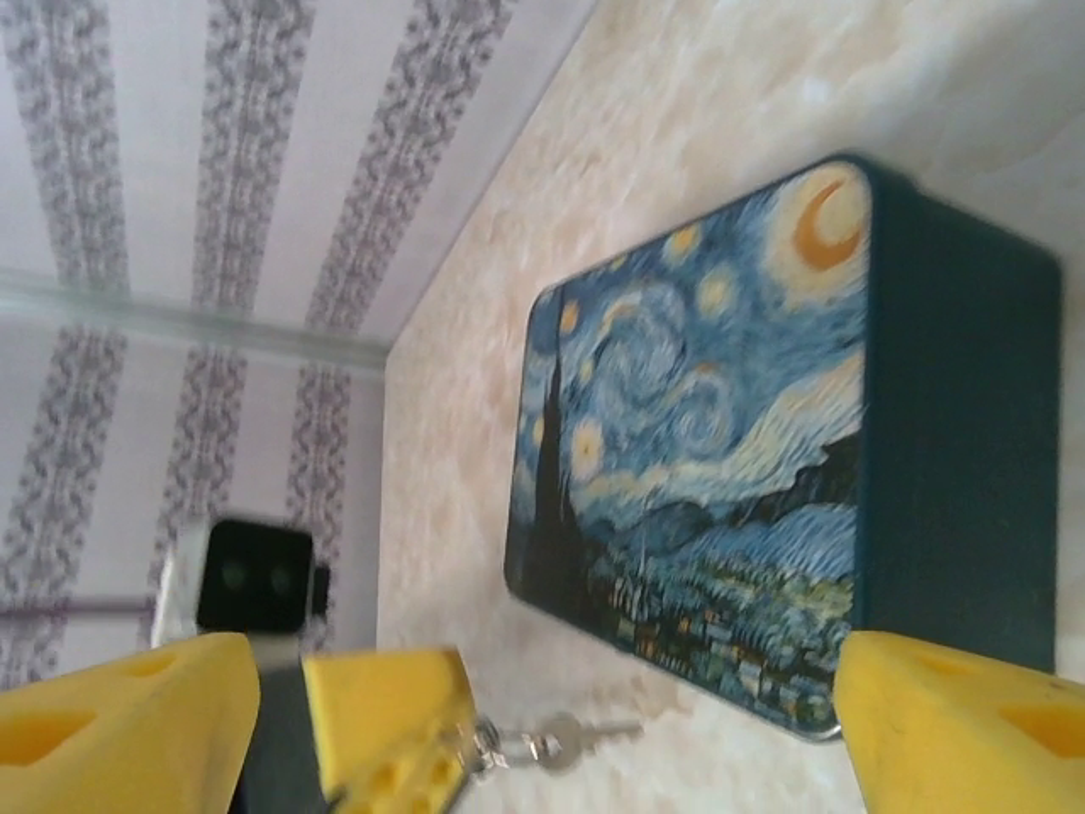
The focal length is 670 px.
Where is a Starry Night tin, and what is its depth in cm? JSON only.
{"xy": [789, 436], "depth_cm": 15.2}
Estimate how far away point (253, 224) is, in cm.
69.5
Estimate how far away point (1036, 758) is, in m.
0.061
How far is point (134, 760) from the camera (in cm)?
6.9
